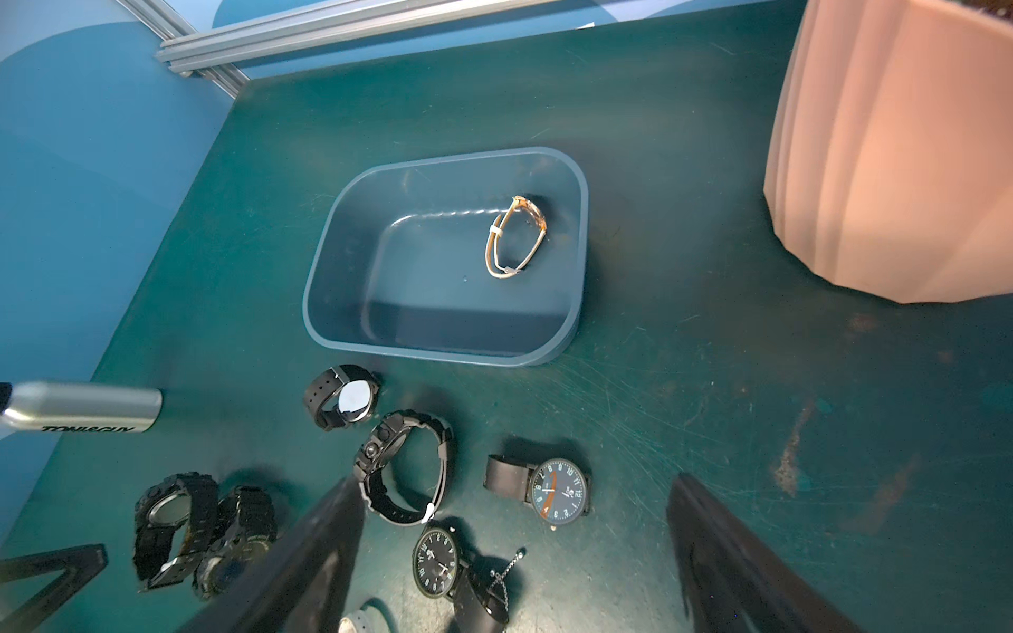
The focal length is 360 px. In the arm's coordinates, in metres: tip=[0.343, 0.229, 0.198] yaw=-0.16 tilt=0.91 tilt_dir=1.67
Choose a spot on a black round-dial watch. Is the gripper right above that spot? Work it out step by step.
Black round-dial watch: at (550, 486)
Going straight down, the gripper lands at: (585, 482)
Error right in the image: about -0.023 m
Error up in the image: about -0.003 m
Image right, in the arm's axes = (cos(yaw), sin(yaw)) = (cos(-0.16), sin(-0.16)) = (0.987, -0.159)
Image up, in the arm's axes = (-sin(yaw), cos(yaw)) = (0.159, 0.987)
Move = error right * image right + error up * image up = -0.023 * (0.987, -0.159) + (-0.003) * (0.159, 0.987) = (-0.023, 0.001) m
Target = tip + move = (0.343, 0.229) + (-0.023, 0.001) = (0.320, 0.230) m
Distance to move = sqrt((-0.023)^2 + 0.001^2) = 0.023 m
Lined up (within 0.02 m)? 0.023 >= 0.02, so no
